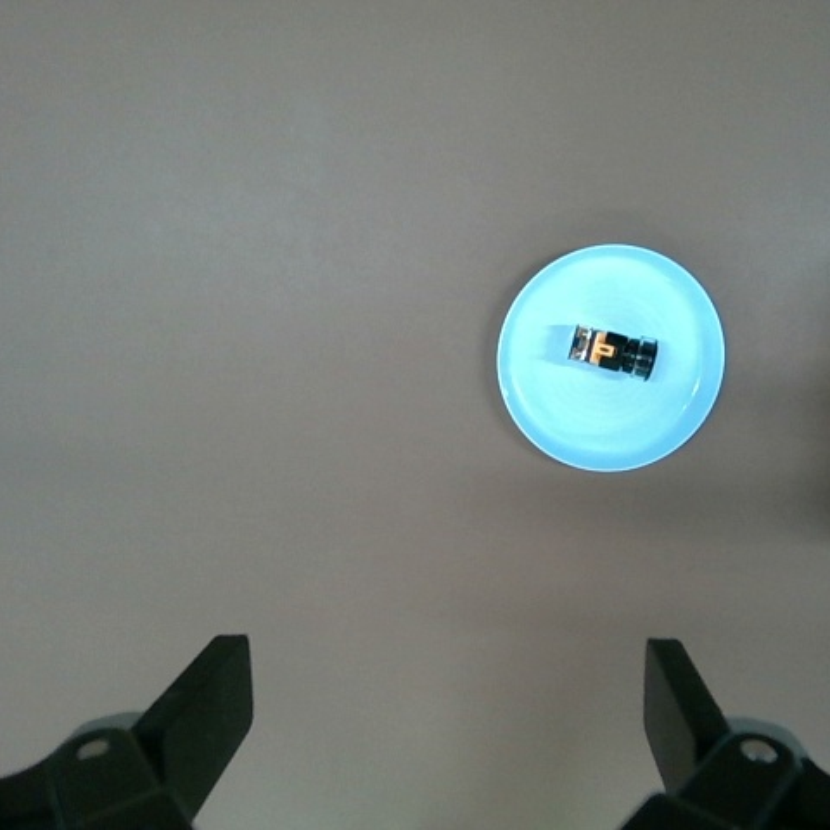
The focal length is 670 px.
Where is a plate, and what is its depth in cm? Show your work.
Pixel: (597, 419)
Edge pixels: (529, 440), (692, 277)
Apparent span = sqrt((692 - 529)^2 + (440 - 277)^2) = 231 px
Real span ≈ 18.6 cm
Depth = focal length * real span / apparent span = 670 * 18.6 / 231 = 53.9 cm
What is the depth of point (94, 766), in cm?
10.0
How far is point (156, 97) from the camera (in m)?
0.530
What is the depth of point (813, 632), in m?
0.608
